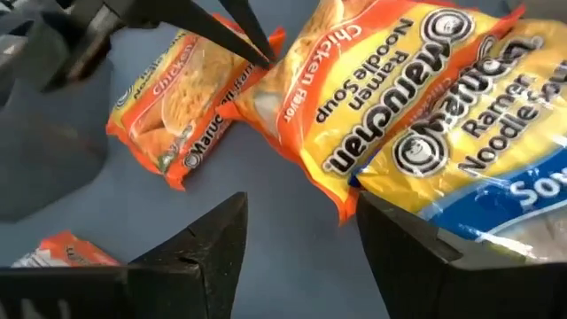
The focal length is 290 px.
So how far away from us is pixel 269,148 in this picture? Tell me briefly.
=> Pixel 269,148 appears at a camera distance of 200 mm.
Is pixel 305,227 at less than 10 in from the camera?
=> Yes
